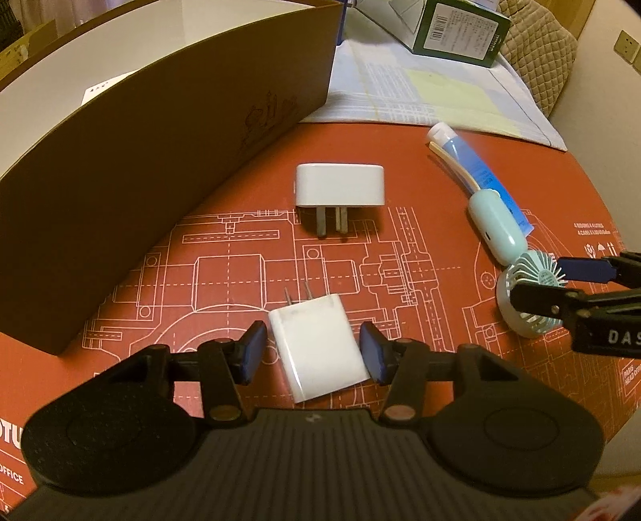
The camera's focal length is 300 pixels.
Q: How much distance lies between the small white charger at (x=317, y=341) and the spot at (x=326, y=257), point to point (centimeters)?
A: Straight line: 7.3 cm.
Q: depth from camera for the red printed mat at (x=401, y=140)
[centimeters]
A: 27.6 cm, roughly.
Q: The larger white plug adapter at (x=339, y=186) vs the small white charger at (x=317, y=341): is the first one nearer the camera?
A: No.
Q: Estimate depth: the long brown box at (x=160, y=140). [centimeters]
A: It's 14.4 cm away.
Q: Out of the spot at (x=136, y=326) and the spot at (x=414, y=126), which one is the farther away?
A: The spot at (x=414, y=126) is farther.
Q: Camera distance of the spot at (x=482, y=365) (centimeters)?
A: It's 8.0 cm away.
